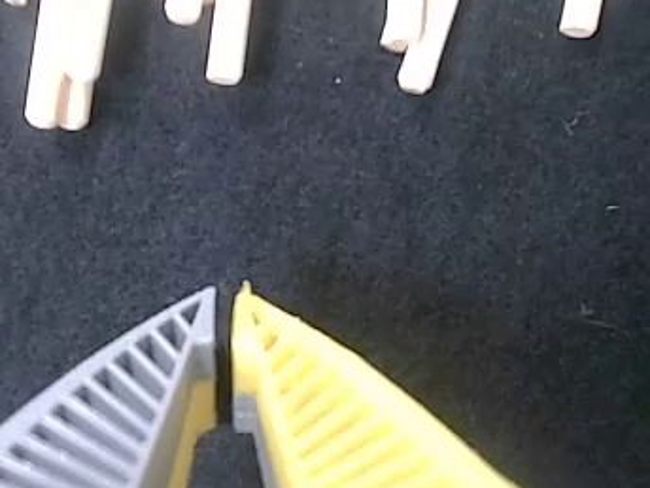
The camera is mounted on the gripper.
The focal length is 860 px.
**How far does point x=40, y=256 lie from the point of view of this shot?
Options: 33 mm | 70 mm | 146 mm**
146 mm

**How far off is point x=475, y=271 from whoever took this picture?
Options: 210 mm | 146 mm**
146 mm

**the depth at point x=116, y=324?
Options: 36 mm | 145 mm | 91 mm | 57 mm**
145 mm

